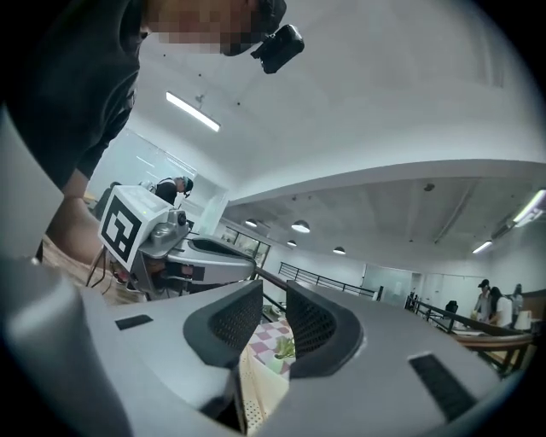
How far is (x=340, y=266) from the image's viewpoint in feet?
19.248

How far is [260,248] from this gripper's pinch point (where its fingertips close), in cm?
787.9

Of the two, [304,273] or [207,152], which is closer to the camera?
[207,152]

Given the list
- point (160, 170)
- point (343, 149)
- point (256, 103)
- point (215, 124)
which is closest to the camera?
point (343, 149)

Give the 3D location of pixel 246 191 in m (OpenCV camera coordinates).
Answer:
(-0.582, -0.601, 2.968)

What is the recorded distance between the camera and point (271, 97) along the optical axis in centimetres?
203.2

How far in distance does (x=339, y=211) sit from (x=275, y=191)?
10.628ft

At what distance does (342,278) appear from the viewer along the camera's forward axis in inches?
219.02

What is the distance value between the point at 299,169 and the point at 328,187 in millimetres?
536

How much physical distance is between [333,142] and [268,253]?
7.206 meters

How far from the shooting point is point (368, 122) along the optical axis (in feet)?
3.786

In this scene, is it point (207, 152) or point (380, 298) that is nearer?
point (207, 152)

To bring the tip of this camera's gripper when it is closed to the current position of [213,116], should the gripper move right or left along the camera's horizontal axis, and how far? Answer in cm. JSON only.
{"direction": "left", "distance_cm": 137.1}

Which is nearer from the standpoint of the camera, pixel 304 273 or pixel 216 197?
pixel 216 197

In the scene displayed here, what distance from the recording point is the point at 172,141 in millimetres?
2580

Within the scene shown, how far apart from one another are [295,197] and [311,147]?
2547mm

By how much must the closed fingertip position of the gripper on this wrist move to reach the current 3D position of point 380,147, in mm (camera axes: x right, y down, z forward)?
(1082, -738, 842)

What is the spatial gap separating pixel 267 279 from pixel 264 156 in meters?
2.743

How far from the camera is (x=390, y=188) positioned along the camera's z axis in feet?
8.216

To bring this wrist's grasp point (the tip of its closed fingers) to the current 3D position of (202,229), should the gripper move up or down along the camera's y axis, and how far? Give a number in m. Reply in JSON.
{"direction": "down", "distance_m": 0.282}

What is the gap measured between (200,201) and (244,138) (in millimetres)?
2141

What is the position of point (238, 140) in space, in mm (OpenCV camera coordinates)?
(-894, -2115, 3206)

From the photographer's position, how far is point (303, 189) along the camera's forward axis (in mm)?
1749

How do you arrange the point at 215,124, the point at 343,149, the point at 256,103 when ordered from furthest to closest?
the point at 256,103
the point at 215,124
the point at 343,149

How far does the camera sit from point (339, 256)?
610.7 centimetres

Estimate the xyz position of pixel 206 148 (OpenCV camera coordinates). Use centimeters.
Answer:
(-179.3, -191.3, 316.8)

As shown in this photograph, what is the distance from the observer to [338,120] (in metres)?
1.588
